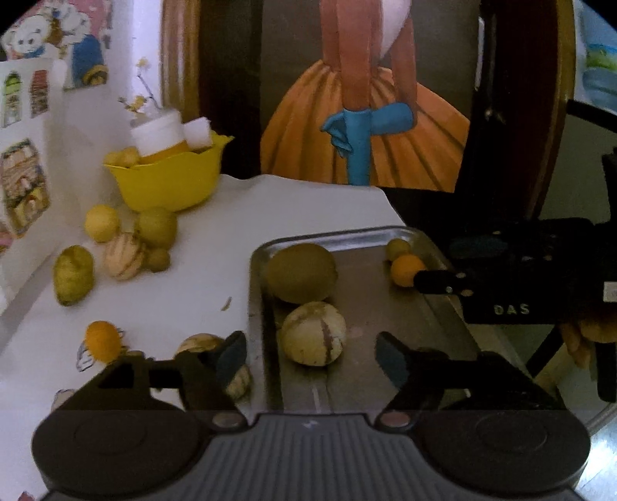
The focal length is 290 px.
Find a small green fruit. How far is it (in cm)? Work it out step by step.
Location: (398, 249)
Endpoints: (385, 253), (409, 243)
Size in the image = sqrt((409 - 385)^2 + (253 - 243)^2) = 26 px
Actual size: about 2.8 cm
Depth = focal length * actual size / size in the image = 290 * 2.8 / 26 = 31.2 cm
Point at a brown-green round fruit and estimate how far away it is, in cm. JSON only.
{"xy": [301, 272], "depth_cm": 23.7}
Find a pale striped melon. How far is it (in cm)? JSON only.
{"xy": [313, 333], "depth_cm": 18.6}
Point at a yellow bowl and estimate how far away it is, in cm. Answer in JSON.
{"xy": [170, 181], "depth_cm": 34.7}
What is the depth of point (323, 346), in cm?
18.5
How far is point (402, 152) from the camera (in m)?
0.72
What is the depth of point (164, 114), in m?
0.33
